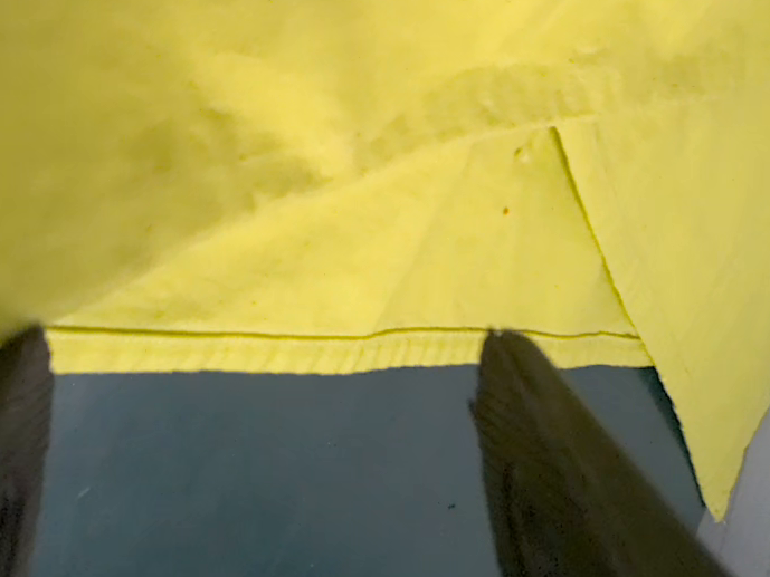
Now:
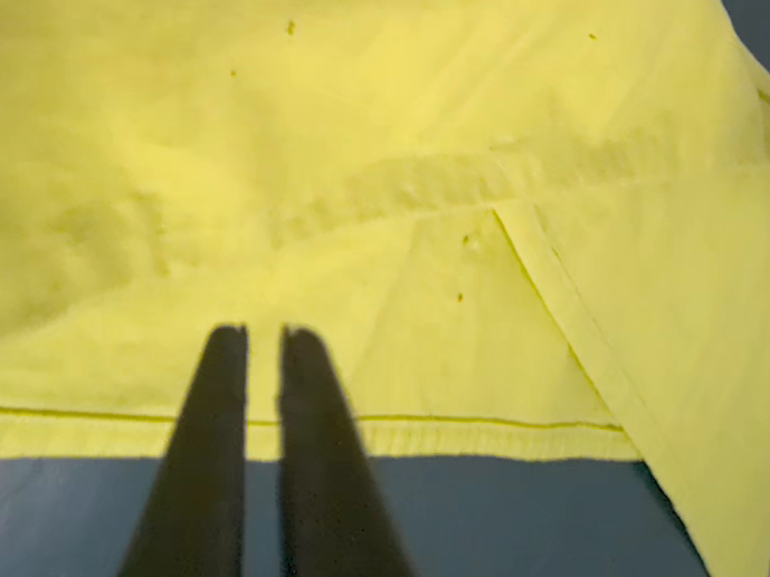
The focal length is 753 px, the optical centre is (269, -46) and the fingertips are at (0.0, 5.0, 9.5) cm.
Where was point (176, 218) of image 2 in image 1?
[254, 140]
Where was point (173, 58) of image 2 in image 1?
out of view
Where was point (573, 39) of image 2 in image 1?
out of view
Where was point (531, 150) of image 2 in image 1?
[611, 63]
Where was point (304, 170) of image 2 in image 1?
[389, 83]
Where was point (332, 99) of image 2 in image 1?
[424, 1]
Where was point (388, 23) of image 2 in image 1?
out of view
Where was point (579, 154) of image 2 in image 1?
[653, 68]
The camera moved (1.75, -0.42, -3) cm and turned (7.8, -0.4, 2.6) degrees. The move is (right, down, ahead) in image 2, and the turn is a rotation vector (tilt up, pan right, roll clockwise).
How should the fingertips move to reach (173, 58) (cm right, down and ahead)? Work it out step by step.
Same point in image 1: out of view, so can't triangulate
Depth: about 16.5 cm
Right of the camera: about -2.1 cm
Down from the camera: about 2.1 cm
Offset = (right, down, depth) - fingertips = (-2.1, 2.1, 16.5) - (0.0, 5.0, 9.5) = (-2.1, -2.9, 7.0) cm
Between the fingers? no
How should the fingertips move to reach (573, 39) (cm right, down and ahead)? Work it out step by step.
Same point in image 1: out of view, so can't triangulate
Depth: about 22.5 cm
Right of the camera = (x - centre x) * depth / focal length = (573 - 269) * 22.5 / 753 = 9.1 cm
Down from the camera = (y - centre y) * depth / focal length = (39 - (-46)) * 22.5 / 753 = 2.5 cm
Offset = (right, down, depth) - fingertips = (9.1, 2.5, 22.5) - (0.0, 5.0, 9.5) = (9.1, -2.5, 13.0) cm
Between the fingers? no
